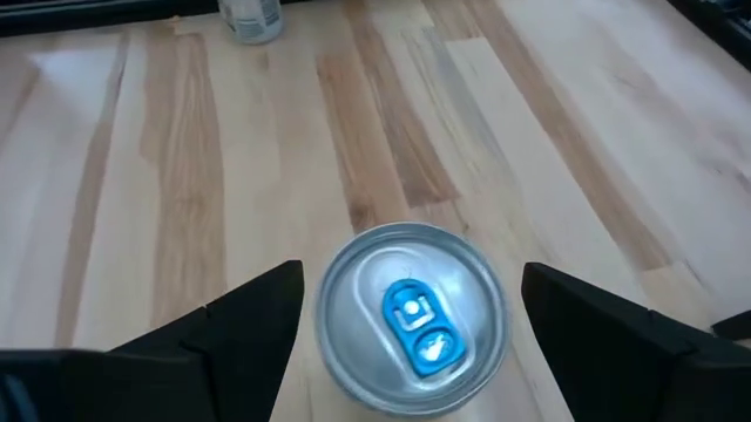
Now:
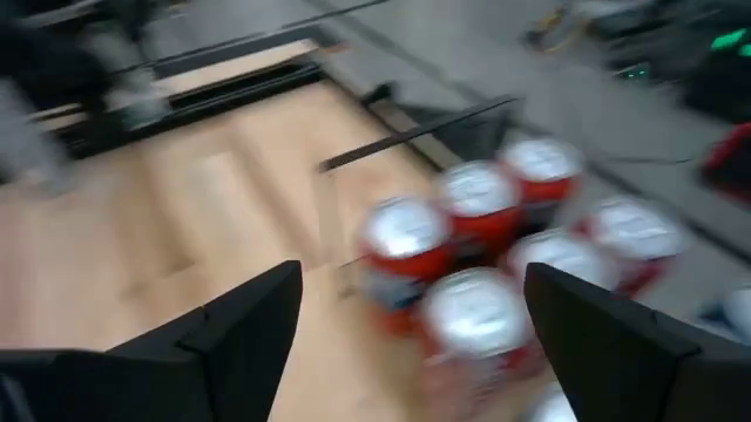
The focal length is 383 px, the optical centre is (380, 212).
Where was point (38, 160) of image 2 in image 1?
out of view
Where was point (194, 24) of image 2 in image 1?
out of view
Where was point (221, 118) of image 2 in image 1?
out of view
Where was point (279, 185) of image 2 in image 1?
[568, 108]
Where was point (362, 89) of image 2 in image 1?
out of view
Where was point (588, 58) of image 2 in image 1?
out of view
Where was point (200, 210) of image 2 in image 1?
[446, 115]
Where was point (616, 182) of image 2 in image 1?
out of view
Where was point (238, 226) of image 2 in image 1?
[509, 158]
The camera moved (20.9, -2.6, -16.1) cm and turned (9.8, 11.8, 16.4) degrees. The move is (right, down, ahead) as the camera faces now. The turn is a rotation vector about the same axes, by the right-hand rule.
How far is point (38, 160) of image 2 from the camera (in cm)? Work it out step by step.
Match in image 1: out of view, so can't triangulate
Estimated depth ≈ 47.6 cm
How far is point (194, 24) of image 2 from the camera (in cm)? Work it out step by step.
Match in image 1: out of view, so can't triangulate
Estimated depth ≈ 301.5 cm
